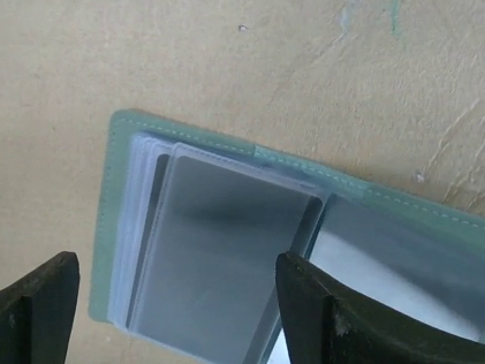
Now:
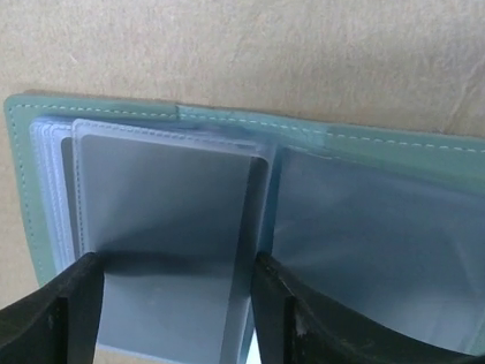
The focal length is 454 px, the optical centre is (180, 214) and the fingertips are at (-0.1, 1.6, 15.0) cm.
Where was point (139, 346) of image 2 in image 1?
[175, 340]
